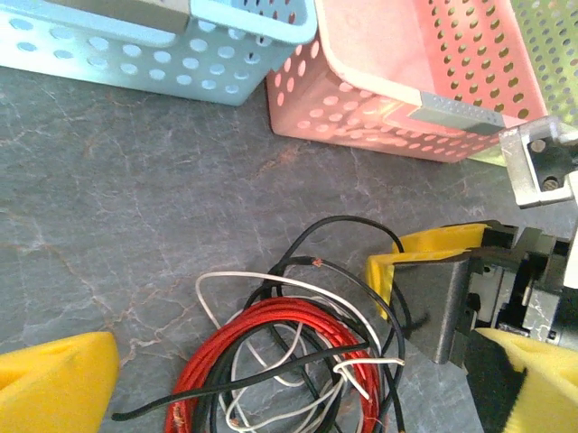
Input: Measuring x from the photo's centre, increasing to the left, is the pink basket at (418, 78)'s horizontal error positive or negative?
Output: negative
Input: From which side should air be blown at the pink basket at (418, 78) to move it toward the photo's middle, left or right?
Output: right
